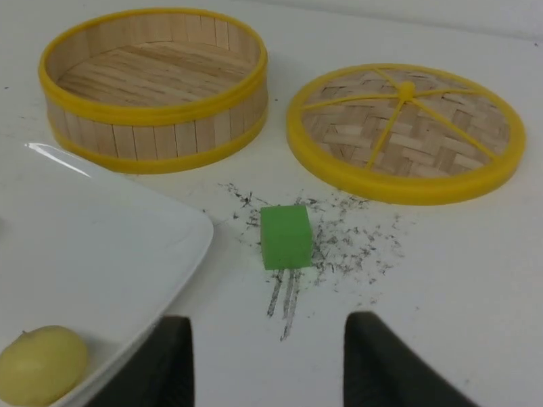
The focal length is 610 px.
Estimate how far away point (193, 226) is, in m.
0.475
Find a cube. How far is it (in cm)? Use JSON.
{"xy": [285, 224], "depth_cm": 44.8}
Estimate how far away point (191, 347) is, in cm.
11.8
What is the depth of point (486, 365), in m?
0.394
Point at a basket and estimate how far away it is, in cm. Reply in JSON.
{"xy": [152, 72], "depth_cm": 64.1}
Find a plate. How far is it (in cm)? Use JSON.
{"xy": [83, 259], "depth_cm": 46.4}
